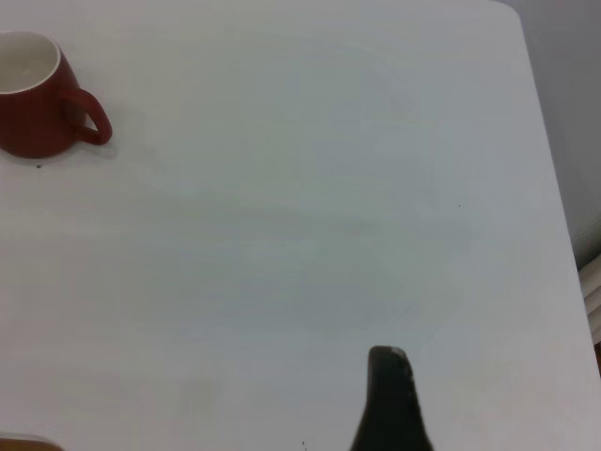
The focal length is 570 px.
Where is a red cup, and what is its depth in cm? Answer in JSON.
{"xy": [38, 99], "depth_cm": 48.3}
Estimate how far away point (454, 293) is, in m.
0.521
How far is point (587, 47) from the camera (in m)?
0.746
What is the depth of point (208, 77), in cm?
62.3
